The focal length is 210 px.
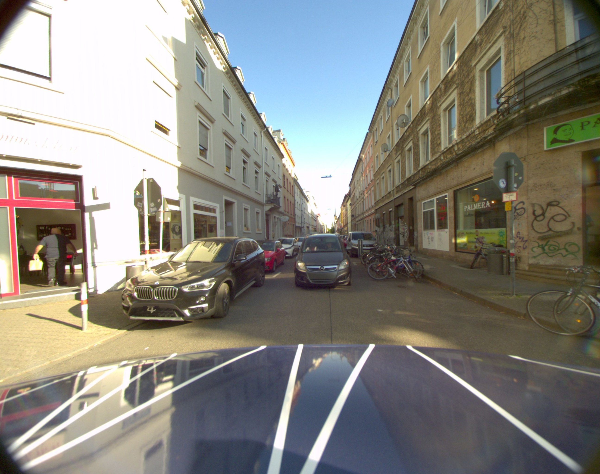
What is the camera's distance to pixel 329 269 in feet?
19.2

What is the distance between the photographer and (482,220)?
12431 millimetres

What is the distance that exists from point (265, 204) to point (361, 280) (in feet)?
47.5

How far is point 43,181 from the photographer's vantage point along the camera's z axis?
17.6 feet

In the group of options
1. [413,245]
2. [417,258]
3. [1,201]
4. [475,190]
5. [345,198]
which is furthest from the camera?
[345,198]

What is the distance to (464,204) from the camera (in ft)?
30.7

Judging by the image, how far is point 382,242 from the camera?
23.4m

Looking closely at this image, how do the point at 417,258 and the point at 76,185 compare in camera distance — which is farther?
the point at 417,258

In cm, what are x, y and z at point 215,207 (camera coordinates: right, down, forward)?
(-471, -177, 1161)

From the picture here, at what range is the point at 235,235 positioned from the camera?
14163 millimetres

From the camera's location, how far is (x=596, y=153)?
503 centimetres

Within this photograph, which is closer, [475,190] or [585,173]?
[585,173]

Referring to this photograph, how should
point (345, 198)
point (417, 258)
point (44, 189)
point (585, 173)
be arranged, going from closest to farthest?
point (585, 173)
point (44, 189)
point (417, 258)
point (345, 198)

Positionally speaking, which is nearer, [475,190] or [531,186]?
[531,186]

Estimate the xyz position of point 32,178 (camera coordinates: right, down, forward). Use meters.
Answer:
(-6.72, -1.52, 5.28)

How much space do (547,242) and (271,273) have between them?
879 cm

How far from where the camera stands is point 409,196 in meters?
15.0

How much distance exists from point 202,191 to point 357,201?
1472 inches

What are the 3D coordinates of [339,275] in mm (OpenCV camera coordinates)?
(1064, 1003, 5921)

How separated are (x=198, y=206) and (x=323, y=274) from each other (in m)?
7.49

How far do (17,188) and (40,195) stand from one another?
8.07 feet

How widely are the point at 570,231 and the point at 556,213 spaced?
540 millimetres

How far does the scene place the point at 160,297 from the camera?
11.4ft
